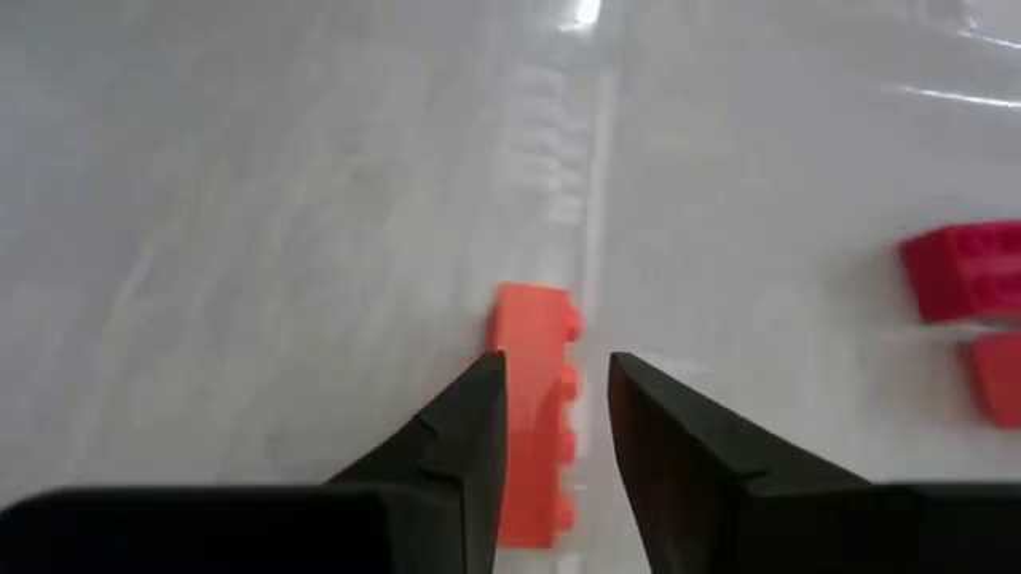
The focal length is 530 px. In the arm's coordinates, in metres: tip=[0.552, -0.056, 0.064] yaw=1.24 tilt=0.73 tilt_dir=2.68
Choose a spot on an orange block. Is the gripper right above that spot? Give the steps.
Orange block: at (535, 319)
Spot straight below the gripper: (538, 395)
Error right in the image ≈ 0.000 m
Error up in the image ≈ 0.020 m
Image right, in the arm's axes = (cos(yaw), sin(yaw)) = (cos(1.24), sin(1.24)) = (0.325, 0.946)
Image up, in the arm's axes = (-sin(yaw), cos(yaw)) = (-0.946, 0.325)
Move = error right * image right + error up * image up = 0.000 * (0.325, 0.946) + 0.020 * (-0.946, 0.325) = (-0.019, 0.007) m
Goal = tip + move = (0.552, -0.056) + (-0.019, 0.007) = (0.533, -0.049) m
Length of the move = sqrt((-0.019)^2 + 0.007^2) = 0.02025 m
Lined up (within 0.02 m)? 0.02025 >= 0.02, so no
